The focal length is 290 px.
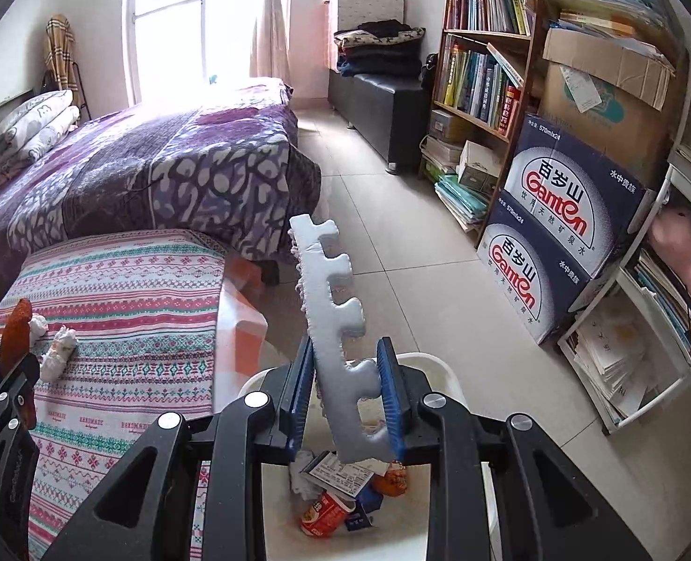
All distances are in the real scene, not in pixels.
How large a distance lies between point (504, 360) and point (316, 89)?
238.3 cm

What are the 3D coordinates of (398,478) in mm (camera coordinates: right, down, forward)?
(80, 302, 361)

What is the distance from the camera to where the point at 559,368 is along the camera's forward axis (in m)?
0.56

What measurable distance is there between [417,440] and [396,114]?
1.15m

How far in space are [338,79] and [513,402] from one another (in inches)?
80.35

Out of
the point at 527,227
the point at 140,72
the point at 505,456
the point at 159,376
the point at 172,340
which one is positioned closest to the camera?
the point at 505,456

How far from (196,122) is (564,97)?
914 millimetres

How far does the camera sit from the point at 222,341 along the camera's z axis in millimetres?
293

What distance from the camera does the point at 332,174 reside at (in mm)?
1164

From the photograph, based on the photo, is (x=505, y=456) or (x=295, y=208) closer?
(x=505, y=456)

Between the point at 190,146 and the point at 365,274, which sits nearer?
the point at 190,146

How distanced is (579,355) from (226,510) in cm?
75.4

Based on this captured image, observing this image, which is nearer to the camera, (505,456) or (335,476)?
(505,456)

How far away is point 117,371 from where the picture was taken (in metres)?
0.25

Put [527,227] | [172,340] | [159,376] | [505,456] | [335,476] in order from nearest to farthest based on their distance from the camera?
[505,456], [159,376], [172,340], [335,476], [527,227]

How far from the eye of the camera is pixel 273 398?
0.269ft

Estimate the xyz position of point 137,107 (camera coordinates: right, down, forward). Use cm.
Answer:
(-121.3, -99.4, 111.9)

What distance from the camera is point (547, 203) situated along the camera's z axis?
53.5 cm

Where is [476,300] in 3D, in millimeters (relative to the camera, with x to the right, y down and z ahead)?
(348, 54, 711)

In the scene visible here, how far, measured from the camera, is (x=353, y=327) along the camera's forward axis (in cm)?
11.9

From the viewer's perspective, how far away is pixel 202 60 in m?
1.65

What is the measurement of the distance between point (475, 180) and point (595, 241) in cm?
43.7

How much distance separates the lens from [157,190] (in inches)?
17.41
